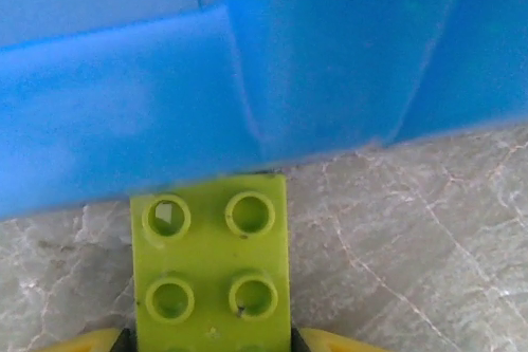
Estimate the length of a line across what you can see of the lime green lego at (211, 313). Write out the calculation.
Real size: about 3.0 cm
Edges: (137, 317), (289, 310)
Size in pixels = sqrt((289 - 137)^2 + (317 - 310)^2) = 152 px
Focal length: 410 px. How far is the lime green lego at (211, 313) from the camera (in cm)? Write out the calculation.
Distance from the camera = focal length * real size / size in pixels = 410 * 3.0 / 152 = 8.1 cm
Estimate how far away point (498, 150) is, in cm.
9.2
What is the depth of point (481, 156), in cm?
9.2
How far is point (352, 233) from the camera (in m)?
0.093
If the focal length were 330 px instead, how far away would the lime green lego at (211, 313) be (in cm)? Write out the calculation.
Distance from the camera = focal length * real size / size in pixels = 330 * 3.0 / 152 = 6.5 cm
